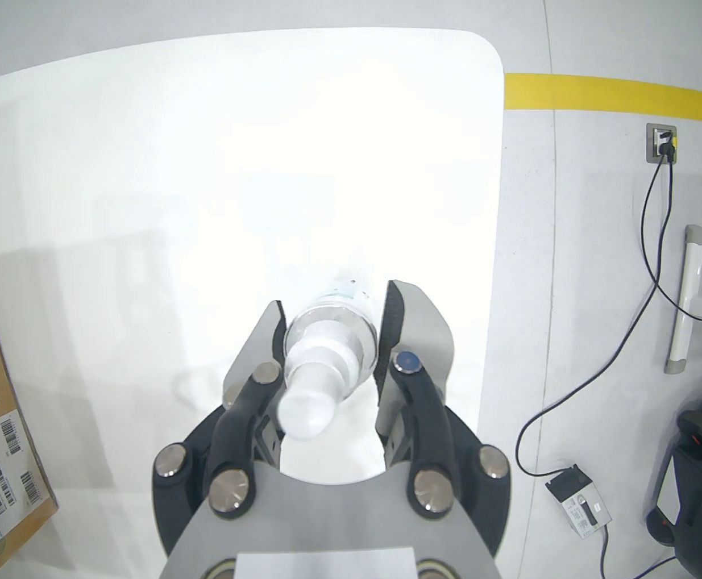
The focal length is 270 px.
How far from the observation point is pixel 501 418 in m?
0.869

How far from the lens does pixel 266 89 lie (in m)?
0.185

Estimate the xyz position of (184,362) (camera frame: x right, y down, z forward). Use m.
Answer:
(-0.134, 0.060, 0.217)

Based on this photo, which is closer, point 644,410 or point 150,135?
point 150,135

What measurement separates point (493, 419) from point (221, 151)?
3.320 ft

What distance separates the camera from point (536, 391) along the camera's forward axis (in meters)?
0.853

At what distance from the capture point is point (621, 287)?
810 millimetres

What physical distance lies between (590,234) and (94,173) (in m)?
1.088

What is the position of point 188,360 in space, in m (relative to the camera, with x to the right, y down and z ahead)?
(-0.130, 0.058, 0.217)

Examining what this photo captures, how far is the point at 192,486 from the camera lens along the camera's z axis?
0.065 metres

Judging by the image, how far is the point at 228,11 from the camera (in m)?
0.693

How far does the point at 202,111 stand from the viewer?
0.187 metres

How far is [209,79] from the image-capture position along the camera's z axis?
18.3cm

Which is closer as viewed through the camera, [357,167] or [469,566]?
[469,566]

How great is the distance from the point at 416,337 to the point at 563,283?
94.4cm

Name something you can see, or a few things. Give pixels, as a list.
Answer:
- black cable (639, 315)
- wall socket (662, 141)
- clear plastic bottle (329, 338)

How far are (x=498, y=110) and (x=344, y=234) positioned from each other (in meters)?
0.140

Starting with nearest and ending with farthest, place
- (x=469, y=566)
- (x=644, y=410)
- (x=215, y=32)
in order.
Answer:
(x=469, y=566) → (x=215, y=32) → (x=644, y=410)
